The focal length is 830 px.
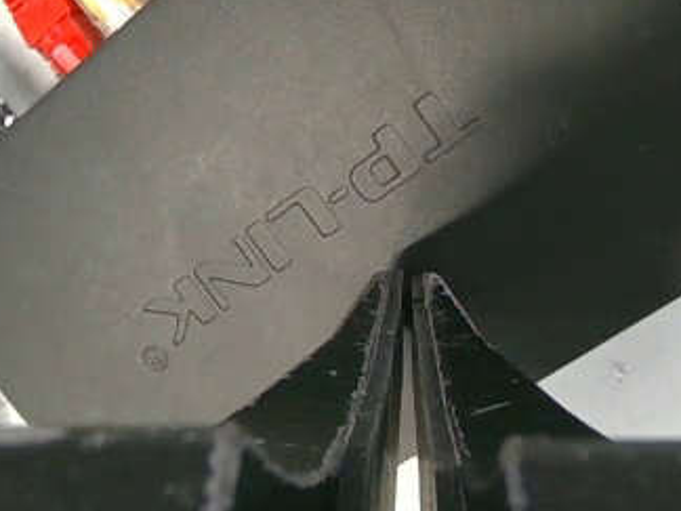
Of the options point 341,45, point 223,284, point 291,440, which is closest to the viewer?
point 291,440

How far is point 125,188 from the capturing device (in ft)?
0.53

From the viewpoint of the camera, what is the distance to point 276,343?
165mm

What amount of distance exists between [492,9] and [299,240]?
0.06 meters

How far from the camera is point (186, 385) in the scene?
0.558ft

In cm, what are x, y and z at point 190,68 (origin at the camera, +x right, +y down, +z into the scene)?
(-2.7, -3.4, 15.2)

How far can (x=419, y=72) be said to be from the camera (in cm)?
13.9

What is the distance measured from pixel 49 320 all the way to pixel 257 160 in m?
0.06

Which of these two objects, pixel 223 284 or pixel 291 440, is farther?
pixel 223 284

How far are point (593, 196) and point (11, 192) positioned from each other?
0.371ft

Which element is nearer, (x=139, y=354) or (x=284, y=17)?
(x=284, y=17)

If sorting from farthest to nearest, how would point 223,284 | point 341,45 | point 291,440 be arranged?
point 223,284, point 341,45, point 291,440

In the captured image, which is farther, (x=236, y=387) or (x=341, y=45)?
(x=236, y=387)

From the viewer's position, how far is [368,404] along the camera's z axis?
9.3 cm

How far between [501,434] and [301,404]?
2.2cm

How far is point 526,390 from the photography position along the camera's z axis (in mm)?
93

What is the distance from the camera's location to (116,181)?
0.16 meters

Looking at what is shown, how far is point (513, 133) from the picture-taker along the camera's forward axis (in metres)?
0.14

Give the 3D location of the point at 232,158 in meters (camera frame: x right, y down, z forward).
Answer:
(-0.020, -0.018, 0.154)

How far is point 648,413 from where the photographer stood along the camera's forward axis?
6.80 inches

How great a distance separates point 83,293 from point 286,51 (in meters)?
0.07

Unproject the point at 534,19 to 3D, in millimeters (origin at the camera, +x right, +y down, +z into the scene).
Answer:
(32, -39, 132)

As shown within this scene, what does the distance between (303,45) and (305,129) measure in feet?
0.05
